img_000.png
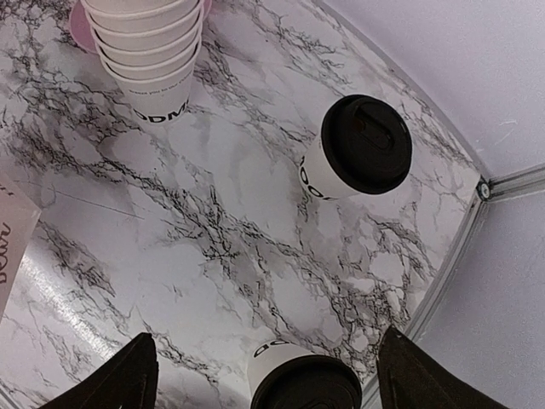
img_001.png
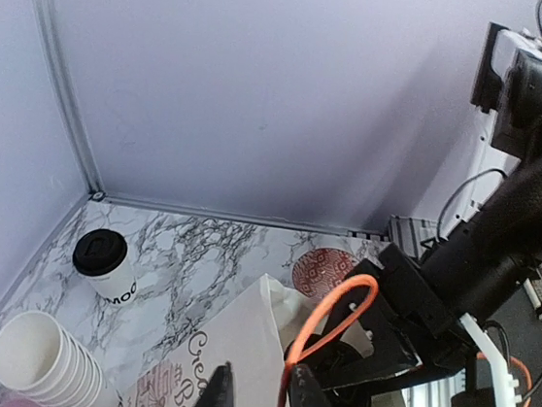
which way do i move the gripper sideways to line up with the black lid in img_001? left
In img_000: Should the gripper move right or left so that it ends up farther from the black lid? left
